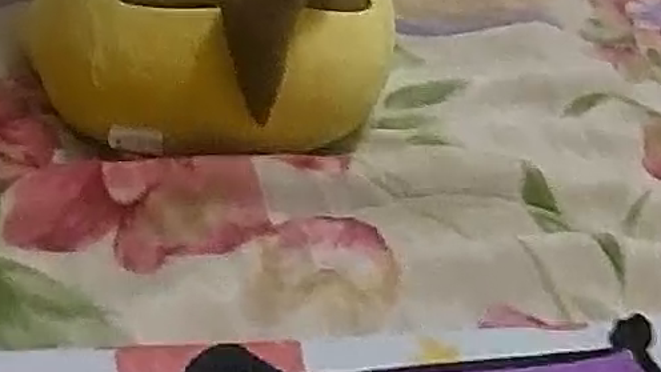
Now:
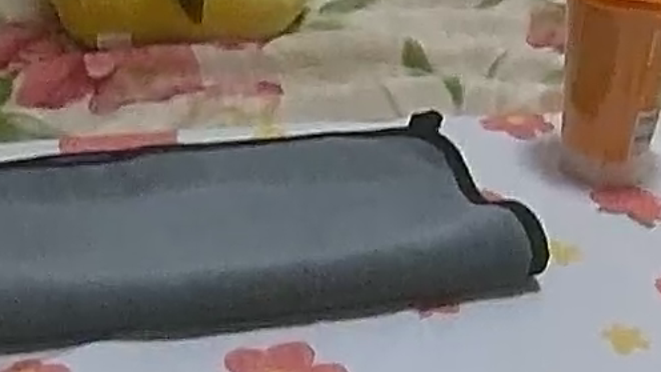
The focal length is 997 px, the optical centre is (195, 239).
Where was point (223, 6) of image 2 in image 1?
[299, 104]
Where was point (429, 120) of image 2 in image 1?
[637, 334]
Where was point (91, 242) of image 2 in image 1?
out of view
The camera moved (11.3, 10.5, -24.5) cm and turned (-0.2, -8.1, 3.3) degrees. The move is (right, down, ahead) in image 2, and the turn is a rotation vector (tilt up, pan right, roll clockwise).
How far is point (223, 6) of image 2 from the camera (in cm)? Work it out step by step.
In image 1: (299, 104)
Lens distortion: small
Without the rotation = (299, 104) rotated by (0.2, 8.1, -3.3) degrees = (436, 87)
Shift in x = 436 − 223 = 213 px
Pixels from centre = 436 − 195 = 241 px
Depth = (focal length × move right − pixels from centre × move ahead) ÷ shift = (997 × 11.3 − 241 × (-24.5)) ÷ 213 = (11266.1 − (-5904.5)) ÷ 213 = 17170.6 ÷ 213 = 80.6 cm
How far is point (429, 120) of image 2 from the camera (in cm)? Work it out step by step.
In image 1: (637, 334)
Lens distortion: too large to triangulate
Depth ≈ 64.7 cm
